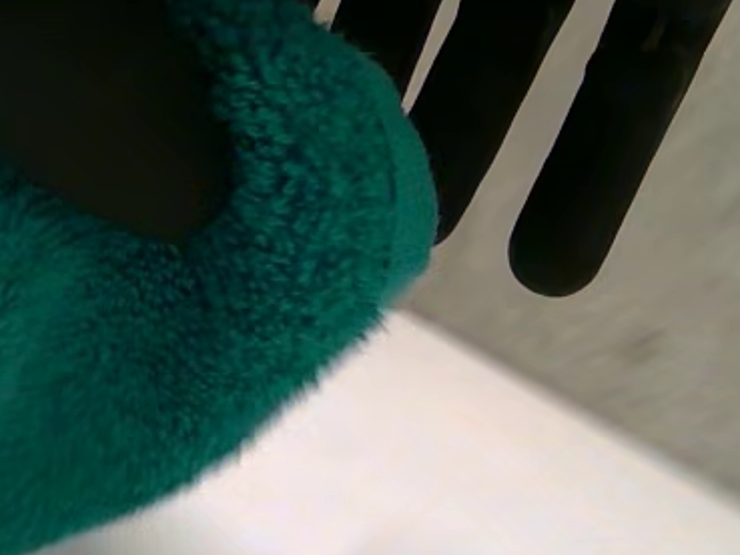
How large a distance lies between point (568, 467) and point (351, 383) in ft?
0.470

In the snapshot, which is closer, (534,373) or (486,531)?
(486,531)

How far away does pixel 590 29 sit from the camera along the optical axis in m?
0.610

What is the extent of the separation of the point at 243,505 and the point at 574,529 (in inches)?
7.39

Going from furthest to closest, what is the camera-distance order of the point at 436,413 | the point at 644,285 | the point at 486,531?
the point at 644,285 > the point at 436,413 > the point at 486,531

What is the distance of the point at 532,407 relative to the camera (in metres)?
0.563

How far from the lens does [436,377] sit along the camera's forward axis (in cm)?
54.9

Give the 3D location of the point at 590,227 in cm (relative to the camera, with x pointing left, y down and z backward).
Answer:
(-3.6, -0.8, -13.3)

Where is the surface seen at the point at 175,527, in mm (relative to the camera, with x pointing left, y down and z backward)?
(78, 101, -313)

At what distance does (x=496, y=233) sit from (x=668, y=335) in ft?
0.509

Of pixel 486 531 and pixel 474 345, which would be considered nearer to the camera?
pixel 486 531

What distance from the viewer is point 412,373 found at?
540 millimetres

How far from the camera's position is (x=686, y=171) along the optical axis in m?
0.593

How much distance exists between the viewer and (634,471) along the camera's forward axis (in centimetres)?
52.9

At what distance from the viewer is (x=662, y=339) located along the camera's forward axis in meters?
0.616

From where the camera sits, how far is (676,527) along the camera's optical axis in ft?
1.555

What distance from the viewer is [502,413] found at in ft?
1.758

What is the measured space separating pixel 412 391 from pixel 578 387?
0.195 metres

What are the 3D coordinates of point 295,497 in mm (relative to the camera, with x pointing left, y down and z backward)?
(34, 101, -361)

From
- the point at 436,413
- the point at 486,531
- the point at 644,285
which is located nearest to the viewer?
the point at 486,531

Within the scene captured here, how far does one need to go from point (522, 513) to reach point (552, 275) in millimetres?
317

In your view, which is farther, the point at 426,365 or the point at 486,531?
the point at 426,365

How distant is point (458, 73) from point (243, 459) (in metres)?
0.269
